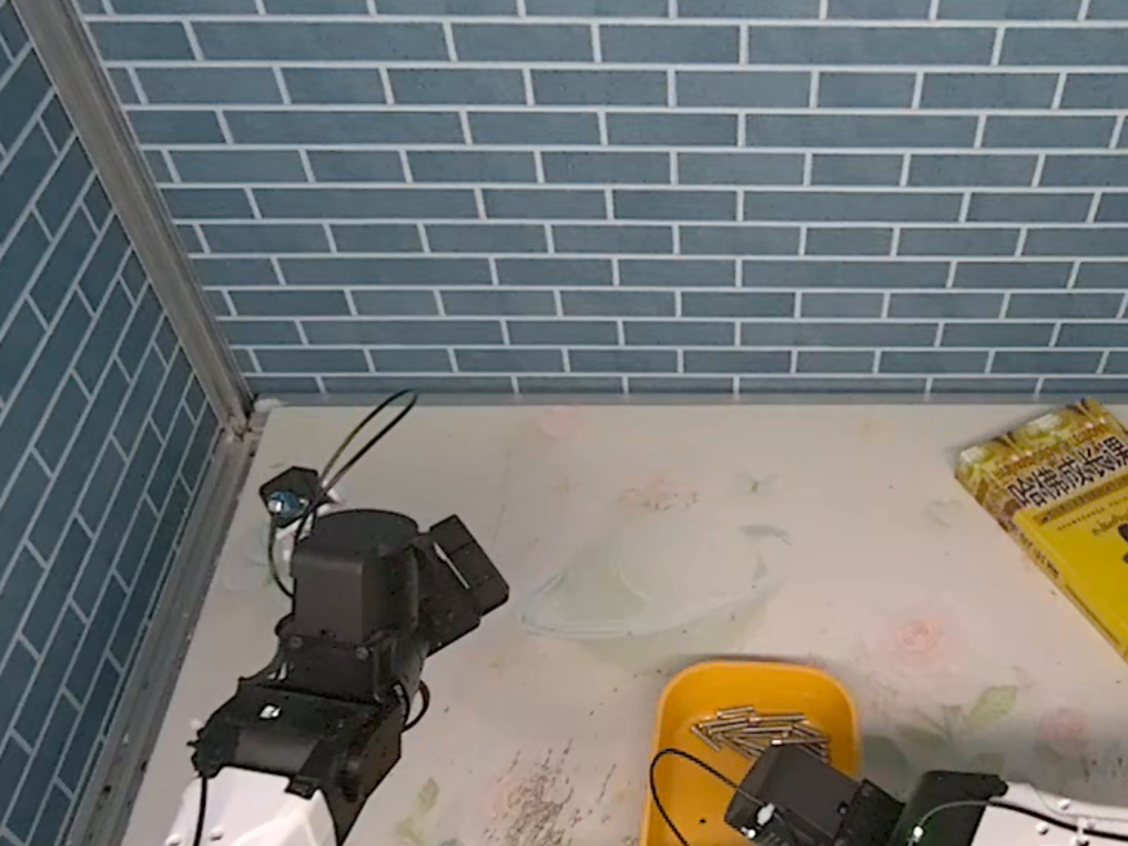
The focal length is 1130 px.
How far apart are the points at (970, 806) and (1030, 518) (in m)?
0.536
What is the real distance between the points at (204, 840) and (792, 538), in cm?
69.3
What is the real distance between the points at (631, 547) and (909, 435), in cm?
32.6
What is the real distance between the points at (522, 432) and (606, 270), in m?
0.202
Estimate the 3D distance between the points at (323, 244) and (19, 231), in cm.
27.6
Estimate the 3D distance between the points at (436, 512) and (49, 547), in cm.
33.8
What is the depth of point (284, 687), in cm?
60.5
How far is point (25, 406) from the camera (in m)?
0.895
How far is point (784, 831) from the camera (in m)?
0.656
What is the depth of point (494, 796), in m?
0.941
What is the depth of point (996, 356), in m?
1.231
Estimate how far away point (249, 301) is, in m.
1.166
